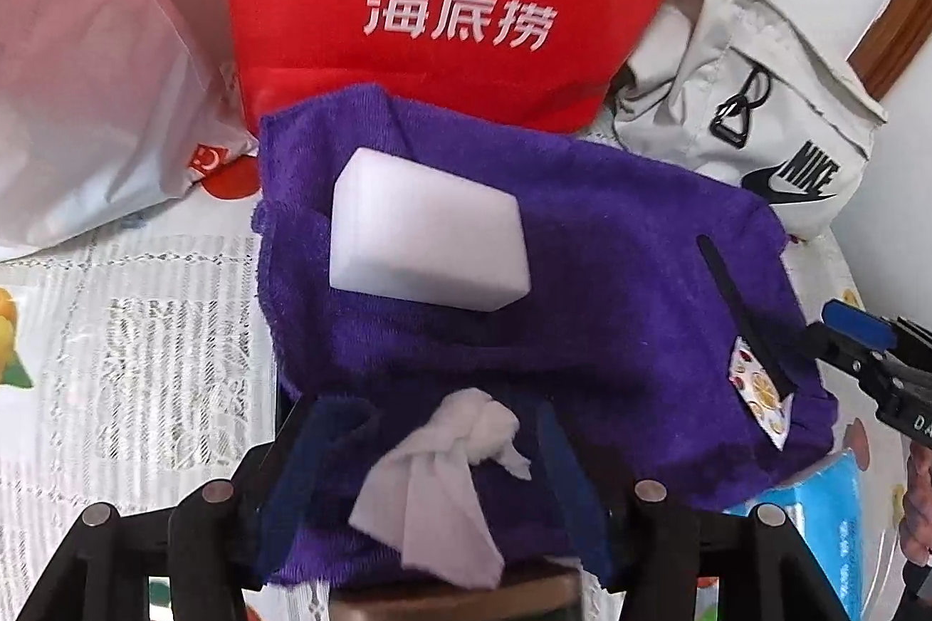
<question>Making a collage where they overlap and the real depth order is kept, which of the black watch strap at (743, 323) or the white sponge block at (426, 243) goes behind? Return JSON.</question>
<answer>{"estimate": "the black watch strap"}</answer>
<question>If this picture were projected onto a translucent screen, which side would the black watch strap at (743, 323) be on for someone watching from behind it: right or left? Return JSON.</question>
<answer>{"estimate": "left"}</answer>
<question>In a depth image where larger numbers mean farther from the camera, which would have the smaller value, the black watch strap at (743, 323) or the crumpled white tissue at (446, 476)? Return JSON.</question>
<answer>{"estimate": "the crumpled white tissue"}</answer>
<question>To help a person at the camera spot the crumpled white tissue at (446, 476), should I tell them it's left or right of the black watch strap at (743, 323)? Return JSON.</question>
<answer>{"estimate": "left"}</answer>
<question>Moving your eyes downward from the top of the picture, which do you hit first: the fruit-print packet at (761, 394) or the white sponge block at (426, 243)? Return JSON.</question>
<answer>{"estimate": "the white sponge block"}</answer>
<question>If the gripper ignored the item closer to the image's top edge, which of the white sponge block at (426, 243) or the fruit-print packet at (761, 394) would it pick? Return JSON.</question>
<answer>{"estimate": "the fruit-print packet"}</answer>
